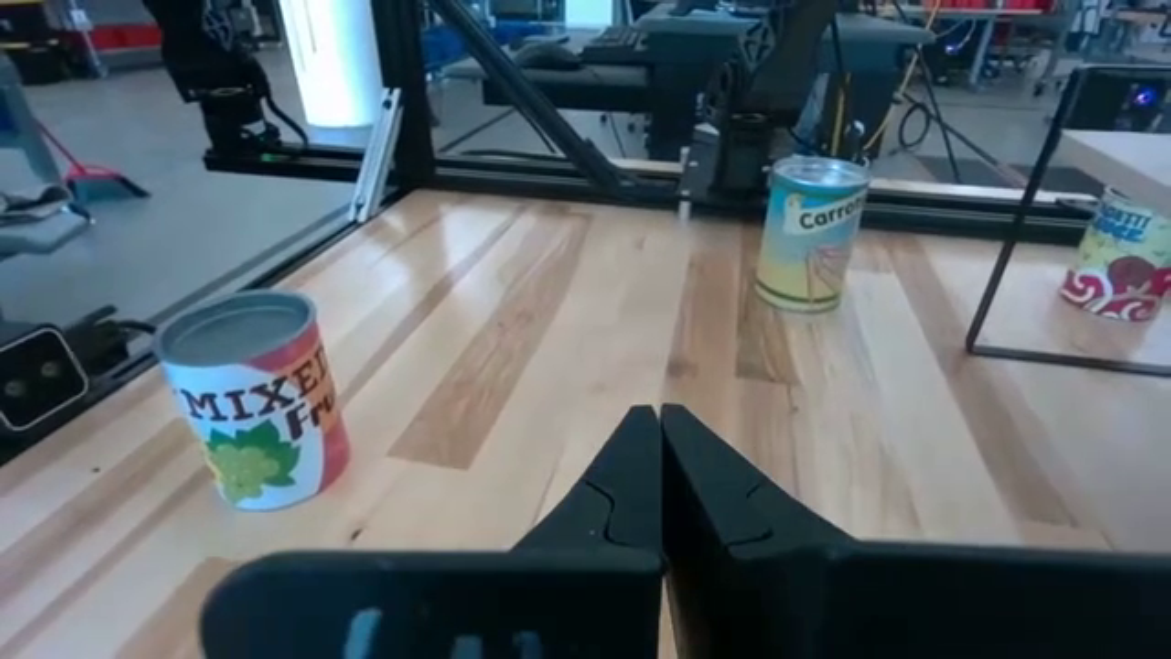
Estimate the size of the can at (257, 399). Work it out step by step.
Actual span ≈ 10.3 cm
Edges: (223, 297), (292, 504)
Span in pixels = √((292 - 223)² + (504 - 297)²) = 218 px
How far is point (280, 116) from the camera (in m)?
0.751
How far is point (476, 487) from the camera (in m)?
0.292
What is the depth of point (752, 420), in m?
0.339
